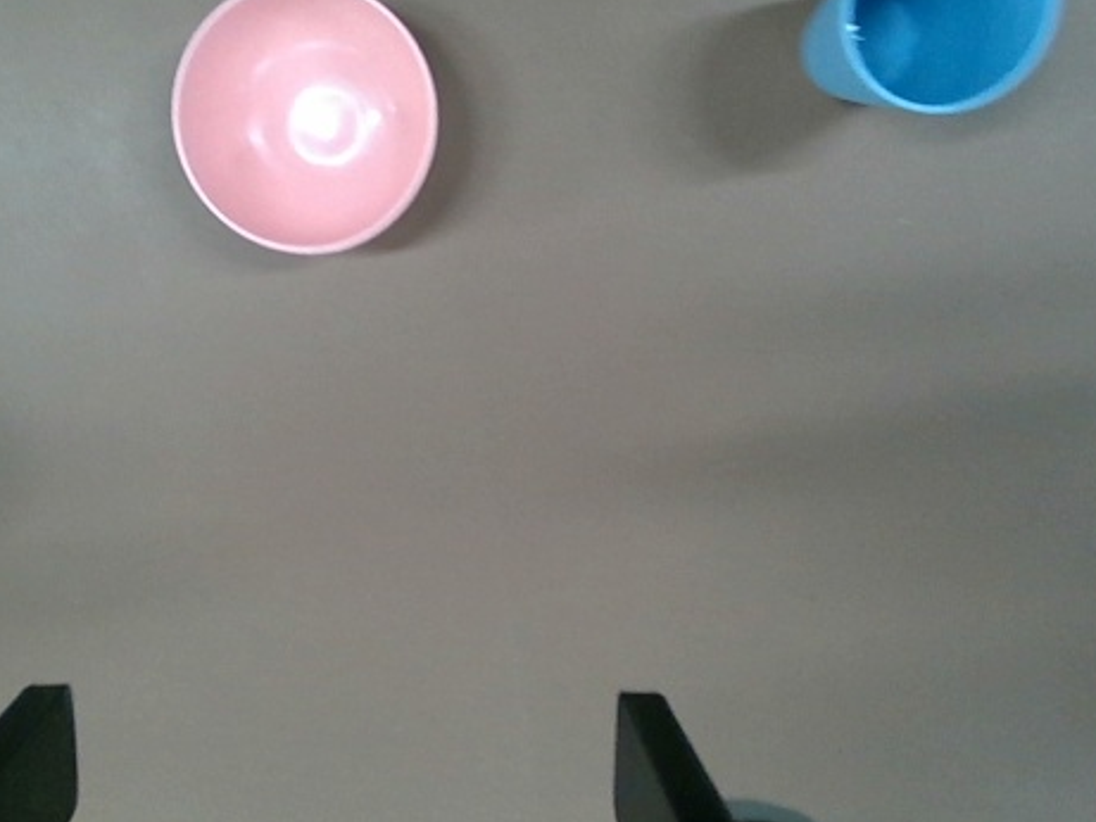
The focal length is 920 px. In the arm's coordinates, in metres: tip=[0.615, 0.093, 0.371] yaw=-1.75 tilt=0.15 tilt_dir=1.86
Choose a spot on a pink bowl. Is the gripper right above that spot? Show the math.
Pink bowl: at (305, 89)
Where the gripper would land: (478, 359)
Gap right in the picture ~ -0.092 m
Gap up in the picture ~ 0.152 m
Picture right, in the arm's axes = (cos(yaw), sin(yaw)) = (cos(-1.75), sin(-1.75)) = (-0.178, -0.984)
Picture up, in the arm's axes = (-sin(yaw), cos(yaw)) = (0.984, -0.178)
Move = gap right * picture right + gap up * picture up = -0.092 * (-0.178, -0.984) + 0.152 * (0.984, -0.178) = (0.166, 0.063) m
Goal = tip + move = (0.615, 0.093) + (0.166, 0.063) = (0.781, 0.156) m
Distance to move = sqrt(0.166**2 + 0.063**2) = 0.178 m
Lined up (within 0.02 m)? 0.178 >= 0.02, so no
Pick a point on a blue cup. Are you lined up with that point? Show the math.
Blue cup: at (945, 10)
Where the gripper would land: (478, 359)
Gap right in the picture ~ 0.226 m
Gap up in the picture ~ 0.176 m
Picture right, in the arm's axes = (cos(yaw), sin(yaw)) = (cos(-1.75), sin(-1.75)) = (-0.178, -0.984)
Picture up, in the arm's axes = (-sin(yaw), cos(yaw)) = (0.984, -0.178)
Move = gap right * picture right + gap up * picture up = 0.226 * (-0.178, -0.984) + 0.176 * (0.984, -0.178) = (0.133, -0.254) m
Goal = tip + move = (0.615, 0.093) + (0.133, -0.254) = (0.748, -0.161) m
Distance to move = sqrt(0.133**2 + (-0.254)**2) = 0.287 m
Lined up (within 0.02 m)? 0.287 >= 0.02, so no
